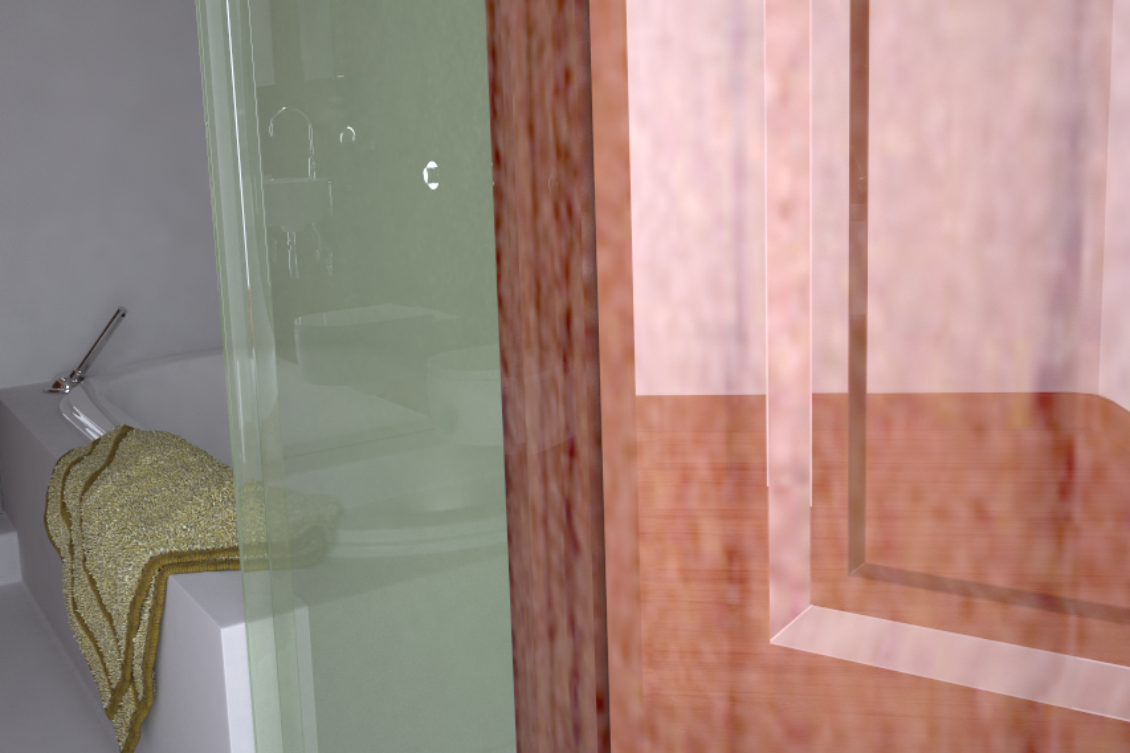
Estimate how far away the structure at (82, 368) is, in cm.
295.5
